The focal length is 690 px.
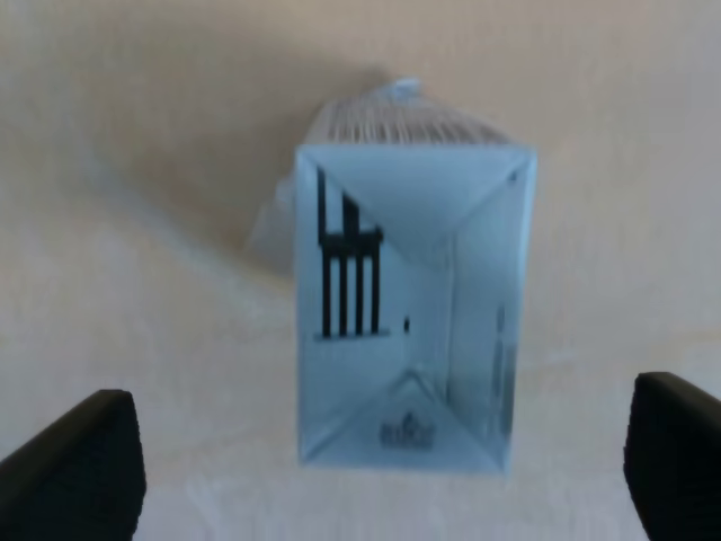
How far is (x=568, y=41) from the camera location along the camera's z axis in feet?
0.68

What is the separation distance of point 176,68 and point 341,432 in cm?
12.9

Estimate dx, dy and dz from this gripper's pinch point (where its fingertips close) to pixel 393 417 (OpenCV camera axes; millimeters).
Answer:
(2, 0, 9)

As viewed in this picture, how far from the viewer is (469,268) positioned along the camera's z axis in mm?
121

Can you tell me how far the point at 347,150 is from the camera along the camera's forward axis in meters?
0.11

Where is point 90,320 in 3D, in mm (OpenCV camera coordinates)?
(-92, 16, 234)

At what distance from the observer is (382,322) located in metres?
0.12

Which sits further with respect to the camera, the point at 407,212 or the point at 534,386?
the point at 534,386

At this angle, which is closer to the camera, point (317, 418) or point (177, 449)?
point (317, 418)

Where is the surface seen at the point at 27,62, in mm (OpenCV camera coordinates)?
(-99, -62, 204)

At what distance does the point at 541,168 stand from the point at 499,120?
21 mm

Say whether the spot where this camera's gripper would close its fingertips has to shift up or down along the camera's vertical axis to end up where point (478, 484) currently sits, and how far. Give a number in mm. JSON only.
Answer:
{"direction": "down", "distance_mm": 53}

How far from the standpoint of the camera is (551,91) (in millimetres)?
211

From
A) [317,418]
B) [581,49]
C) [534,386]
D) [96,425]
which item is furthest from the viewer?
[534,386]

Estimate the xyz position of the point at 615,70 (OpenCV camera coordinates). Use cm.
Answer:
(7.6, -6.1, 21.0)

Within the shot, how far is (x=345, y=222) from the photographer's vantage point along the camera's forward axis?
0.12m

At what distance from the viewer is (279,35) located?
203mm

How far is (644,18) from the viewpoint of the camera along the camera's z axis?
0.20 metres

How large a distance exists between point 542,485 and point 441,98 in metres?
0.15

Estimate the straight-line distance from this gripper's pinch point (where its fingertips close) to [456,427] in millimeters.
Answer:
17

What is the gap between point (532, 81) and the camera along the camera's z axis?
8.28 inches

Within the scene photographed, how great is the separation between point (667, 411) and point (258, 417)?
16.9cm

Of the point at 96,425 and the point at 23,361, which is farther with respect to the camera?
the point at 23,361

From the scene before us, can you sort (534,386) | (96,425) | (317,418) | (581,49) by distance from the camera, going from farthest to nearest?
(534,386), (581,49), (317,418), (96,425)

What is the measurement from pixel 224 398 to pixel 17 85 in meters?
0.12

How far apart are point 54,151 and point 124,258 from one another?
1.53 inches

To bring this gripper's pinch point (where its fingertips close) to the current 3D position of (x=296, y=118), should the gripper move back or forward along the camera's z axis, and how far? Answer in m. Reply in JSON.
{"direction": "forward", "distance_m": 0.092}
